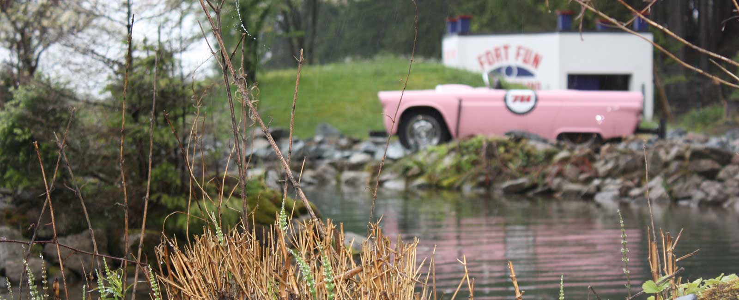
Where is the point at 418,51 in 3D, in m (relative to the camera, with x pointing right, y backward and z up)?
(2.46, -40.75, 4.90)

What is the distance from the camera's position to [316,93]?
22672mm

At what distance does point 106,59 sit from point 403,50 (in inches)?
1404

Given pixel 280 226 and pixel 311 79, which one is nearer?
pixel 280 226

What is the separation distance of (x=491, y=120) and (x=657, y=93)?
684 inches

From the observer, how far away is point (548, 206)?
1022 cm

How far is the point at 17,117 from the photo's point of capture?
247 inches

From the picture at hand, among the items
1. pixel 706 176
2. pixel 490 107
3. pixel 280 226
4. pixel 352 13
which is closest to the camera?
pixel 280 226

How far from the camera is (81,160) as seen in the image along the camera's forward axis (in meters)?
6.39

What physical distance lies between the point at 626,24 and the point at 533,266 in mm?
3796

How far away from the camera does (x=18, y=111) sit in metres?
6.28

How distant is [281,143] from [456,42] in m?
7.97

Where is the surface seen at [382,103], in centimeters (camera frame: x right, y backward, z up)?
(21, -1365, 78)

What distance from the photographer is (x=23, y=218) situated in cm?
635

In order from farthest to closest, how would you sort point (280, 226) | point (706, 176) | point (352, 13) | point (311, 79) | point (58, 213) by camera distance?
point (352, 13), point (311, 79), point (706, 176), point (58, 213), point (280, 226)

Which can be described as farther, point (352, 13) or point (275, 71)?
point (352, 13)

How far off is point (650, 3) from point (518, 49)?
2060cm

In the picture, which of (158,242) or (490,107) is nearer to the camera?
(158,242)

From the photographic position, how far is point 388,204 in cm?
1049

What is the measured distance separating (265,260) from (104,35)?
524 cm

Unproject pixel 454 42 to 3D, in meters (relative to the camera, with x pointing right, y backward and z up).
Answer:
(2.42, -23.14, 3.05)

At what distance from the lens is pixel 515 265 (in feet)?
19.9

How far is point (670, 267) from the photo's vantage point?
9.82 ft
